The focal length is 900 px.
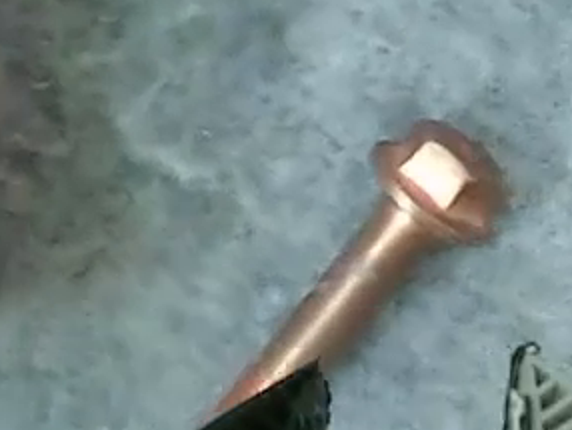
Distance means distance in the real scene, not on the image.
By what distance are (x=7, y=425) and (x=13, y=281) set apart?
27 millimetres

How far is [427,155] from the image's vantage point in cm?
12.1

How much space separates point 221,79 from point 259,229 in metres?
0.024

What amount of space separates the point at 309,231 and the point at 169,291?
0.080 ft

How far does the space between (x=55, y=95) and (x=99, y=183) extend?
0.014 m

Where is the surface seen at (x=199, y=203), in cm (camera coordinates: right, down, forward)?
(-1.3, -0.2, 13.9)

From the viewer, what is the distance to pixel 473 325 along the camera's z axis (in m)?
0.144

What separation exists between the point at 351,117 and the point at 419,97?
10mm

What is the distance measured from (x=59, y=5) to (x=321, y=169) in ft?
0.140

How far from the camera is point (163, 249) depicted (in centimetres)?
14.3

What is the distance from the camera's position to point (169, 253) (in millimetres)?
143

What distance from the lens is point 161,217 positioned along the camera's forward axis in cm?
14.1

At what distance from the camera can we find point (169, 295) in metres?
0.145

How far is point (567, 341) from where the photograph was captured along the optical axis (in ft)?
0.473

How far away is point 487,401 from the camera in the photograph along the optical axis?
0.149 meters

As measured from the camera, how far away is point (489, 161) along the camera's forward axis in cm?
12.9

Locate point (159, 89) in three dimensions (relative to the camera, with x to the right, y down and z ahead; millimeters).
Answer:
(-18, -18, 133)

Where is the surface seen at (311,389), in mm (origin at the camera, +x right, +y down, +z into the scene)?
(3, 23, 119)
